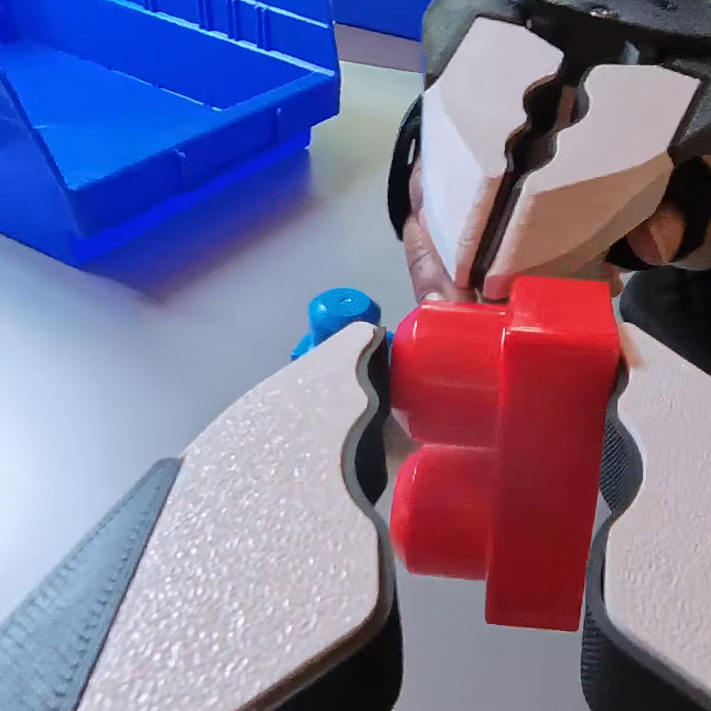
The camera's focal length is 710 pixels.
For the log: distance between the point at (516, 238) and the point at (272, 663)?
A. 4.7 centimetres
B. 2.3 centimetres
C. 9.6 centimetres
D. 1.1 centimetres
C. 9.6 centimetres
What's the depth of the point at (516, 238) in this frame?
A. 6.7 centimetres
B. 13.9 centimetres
B. 13.9 centimetres
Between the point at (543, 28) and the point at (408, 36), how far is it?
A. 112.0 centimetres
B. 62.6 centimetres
B. 62.6 centimetres
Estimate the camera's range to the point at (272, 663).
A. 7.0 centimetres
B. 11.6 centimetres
A. 7.0 centimetres
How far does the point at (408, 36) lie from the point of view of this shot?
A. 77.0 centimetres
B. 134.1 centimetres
A. 77.0 centimetres
